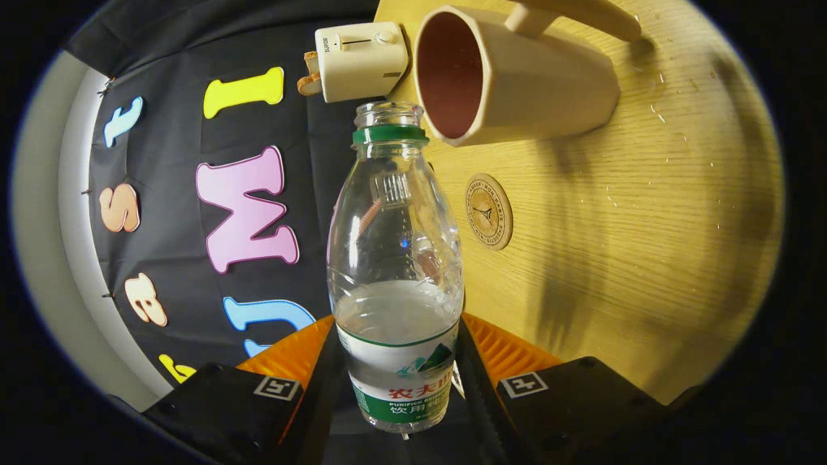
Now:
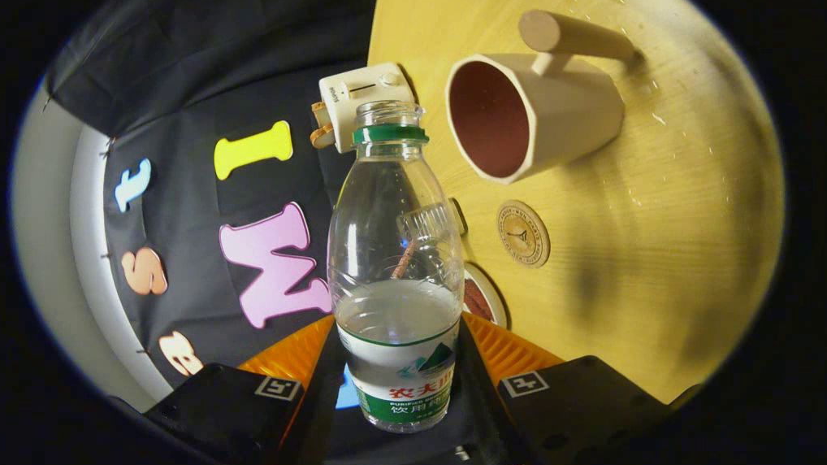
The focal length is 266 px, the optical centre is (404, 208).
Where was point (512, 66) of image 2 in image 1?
[479, 17]
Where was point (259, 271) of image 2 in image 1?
[229, 212]
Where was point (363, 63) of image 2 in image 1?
[367, 21]
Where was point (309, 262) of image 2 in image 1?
[279, 208]
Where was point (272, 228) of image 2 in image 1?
[249, 169]
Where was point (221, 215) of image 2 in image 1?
[201, 153]
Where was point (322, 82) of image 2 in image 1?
[318, 32]
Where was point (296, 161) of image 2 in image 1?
[283, 106]
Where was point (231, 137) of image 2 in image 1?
[225, 79]
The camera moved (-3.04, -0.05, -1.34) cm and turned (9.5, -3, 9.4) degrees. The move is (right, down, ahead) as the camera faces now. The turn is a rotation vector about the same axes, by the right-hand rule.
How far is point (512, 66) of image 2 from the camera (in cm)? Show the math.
Same point in image 1: (479, 17)
Lens distortion: too large to triangulate
Estimated depth ≈ 10.0 cm
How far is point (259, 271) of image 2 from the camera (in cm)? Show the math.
Same point in image 1: (229, 212)
Lens distortion: too large to triangulate
Estimated depth ≈ 62.3 cm
